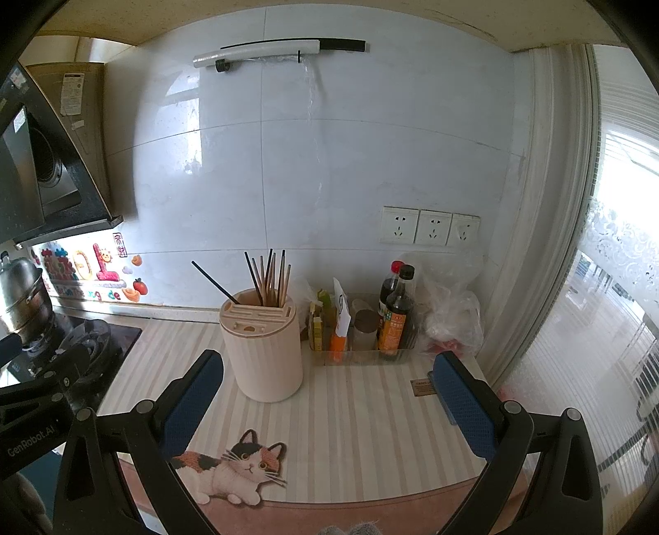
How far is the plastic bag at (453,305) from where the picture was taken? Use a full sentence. The distance from the camera to the plastic bag at (453,305) is 21.0 inches.
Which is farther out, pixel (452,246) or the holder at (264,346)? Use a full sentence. Comparing how far pixel (452,246) and the holder at (264,346) are from the camera, the farther is pixel (452,246).
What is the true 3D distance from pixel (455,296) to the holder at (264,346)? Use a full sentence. The distance separating pixel (455,296) and the holder at (264,346) is roughly 17.0 inches.
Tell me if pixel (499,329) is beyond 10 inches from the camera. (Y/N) Y
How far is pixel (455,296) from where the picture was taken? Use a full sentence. In camera coordinates, pixel (455,296) has a depth of 21.4 inches.
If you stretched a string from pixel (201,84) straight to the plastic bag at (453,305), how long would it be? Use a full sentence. The plastic bag at (453,305) lies at a distance from pixel (201,84) of about 29.3 inches.
